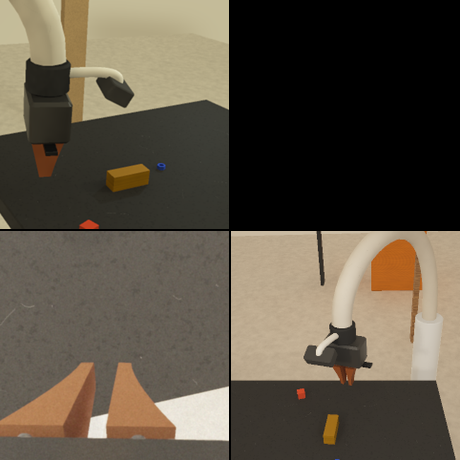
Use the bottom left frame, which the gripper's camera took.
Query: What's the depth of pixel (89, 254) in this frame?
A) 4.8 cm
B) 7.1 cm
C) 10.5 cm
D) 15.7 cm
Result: D
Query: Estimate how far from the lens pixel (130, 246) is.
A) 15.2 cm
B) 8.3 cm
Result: A
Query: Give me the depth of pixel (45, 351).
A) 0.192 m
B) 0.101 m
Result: A
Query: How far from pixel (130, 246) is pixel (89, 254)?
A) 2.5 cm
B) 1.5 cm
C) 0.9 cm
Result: A
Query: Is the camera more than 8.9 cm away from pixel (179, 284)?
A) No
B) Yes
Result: B
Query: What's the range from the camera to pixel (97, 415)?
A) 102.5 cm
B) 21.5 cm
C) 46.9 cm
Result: B
